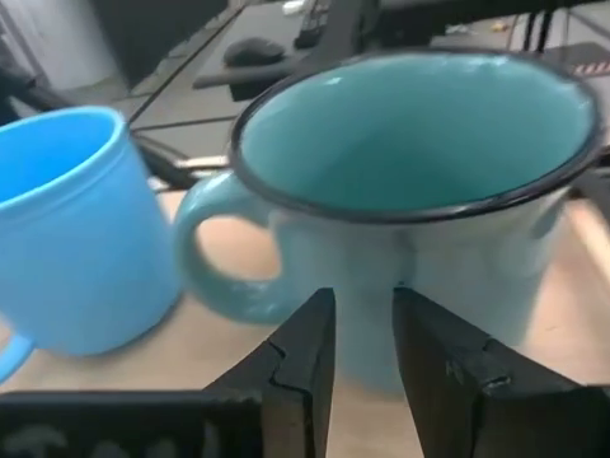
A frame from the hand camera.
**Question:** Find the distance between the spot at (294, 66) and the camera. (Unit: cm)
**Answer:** I'd estimate 71.3 centimeters.

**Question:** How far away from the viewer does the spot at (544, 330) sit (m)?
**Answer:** 0.163 meters or so.

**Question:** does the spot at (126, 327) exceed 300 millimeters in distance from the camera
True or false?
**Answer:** false

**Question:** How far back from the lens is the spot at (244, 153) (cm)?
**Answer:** Somewhere near 12.8 centimeters.

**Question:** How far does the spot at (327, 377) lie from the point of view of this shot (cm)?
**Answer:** Looks like 7.8 centimeters.

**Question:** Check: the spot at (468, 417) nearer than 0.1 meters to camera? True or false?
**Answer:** true

